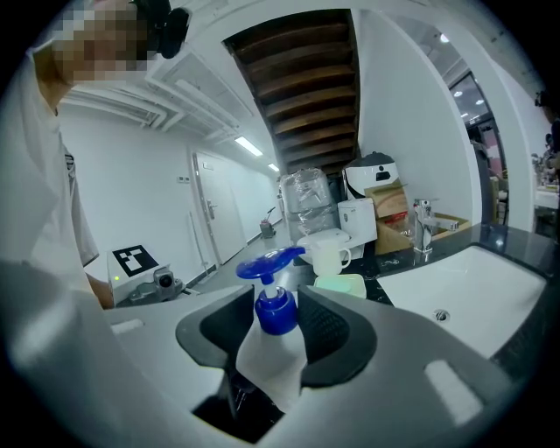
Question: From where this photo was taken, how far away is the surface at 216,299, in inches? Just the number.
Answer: 2.7

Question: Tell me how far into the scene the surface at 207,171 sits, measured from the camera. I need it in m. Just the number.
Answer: 2.102

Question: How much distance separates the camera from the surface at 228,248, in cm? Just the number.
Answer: 231.3

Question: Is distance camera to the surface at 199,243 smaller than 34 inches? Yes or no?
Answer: No.

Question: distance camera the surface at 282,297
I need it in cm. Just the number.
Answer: 9.3

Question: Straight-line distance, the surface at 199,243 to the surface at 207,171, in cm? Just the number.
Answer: 125.6

